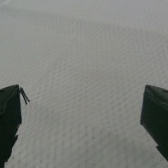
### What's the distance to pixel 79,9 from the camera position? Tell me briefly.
From the lens, pixel 79,9 is about 12.6 inches away.

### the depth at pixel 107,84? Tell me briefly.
Pixel 107,84 sits 8.6 inches from the camera.

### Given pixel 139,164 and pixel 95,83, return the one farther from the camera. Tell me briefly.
Measured from the camera, the farther of pixel 139,164 and pixel 95,83 is pixel 95,83.

